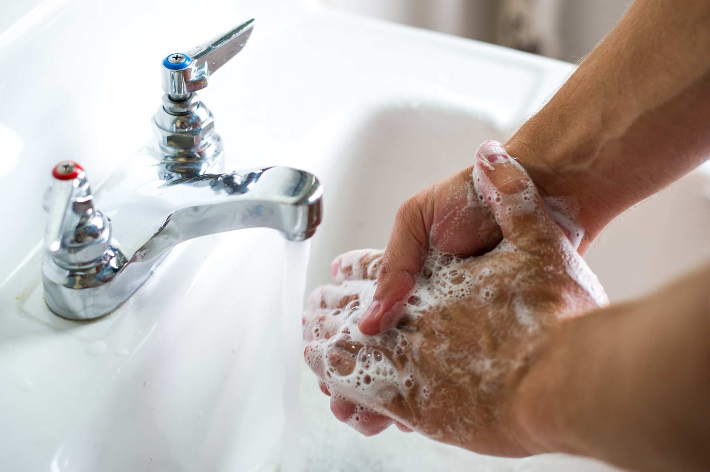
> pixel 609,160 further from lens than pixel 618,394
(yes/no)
Yes.
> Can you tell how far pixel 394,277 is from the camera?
Approx. 52.7 cm.
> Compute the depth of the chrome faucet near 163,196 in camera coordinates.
Approx. 44.6 cm.
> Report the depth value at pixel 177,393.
Approx. 47.9 cm.
